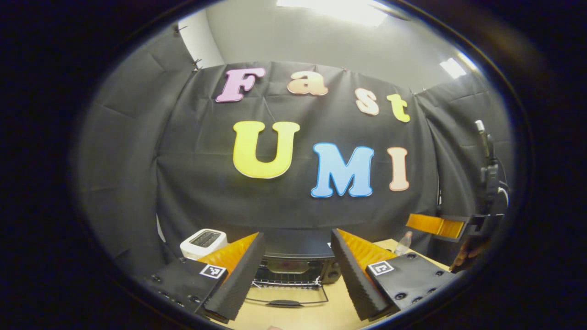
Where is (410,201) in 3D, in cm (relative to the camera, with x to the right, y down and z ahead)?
(84.3, 27.7, 78.1)

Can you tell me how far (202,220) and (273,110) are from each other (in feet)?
2.74

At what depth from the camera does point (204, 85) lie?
2.355 feet

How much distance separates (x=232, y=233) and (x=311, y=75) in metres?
1.25

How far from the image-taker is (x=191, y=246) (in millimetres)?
362

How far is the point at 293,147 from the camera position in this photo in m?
0.76

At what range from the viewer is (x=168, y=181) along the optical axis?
0.63m

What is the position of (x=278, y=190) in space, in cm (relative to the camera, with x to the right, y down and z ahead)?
(-7.7, 13.0, 73.6)

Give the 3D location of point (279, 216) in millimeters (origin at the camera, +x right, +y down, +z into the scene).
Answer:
(-74, 287, 731)

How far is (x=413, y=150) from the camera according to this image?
79.4 centimetres

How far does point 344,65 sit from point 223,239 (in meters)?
1.52

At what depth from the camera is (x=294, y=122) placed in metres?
0.78

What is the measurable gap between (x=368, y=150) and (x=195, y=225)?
3.761 feet

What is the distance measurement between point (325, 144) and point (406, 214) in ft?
2.72

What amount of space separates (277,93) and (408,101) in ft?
3.52

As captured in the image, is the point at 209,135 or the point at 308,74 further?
the point at 308,74

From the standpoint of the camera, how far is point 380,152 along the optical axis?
2.579ft

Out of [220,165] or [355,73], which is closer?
[220,165]

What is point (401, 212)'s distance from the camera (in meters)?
0.77

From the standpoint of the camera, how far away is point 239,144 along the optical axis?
28.47 inches
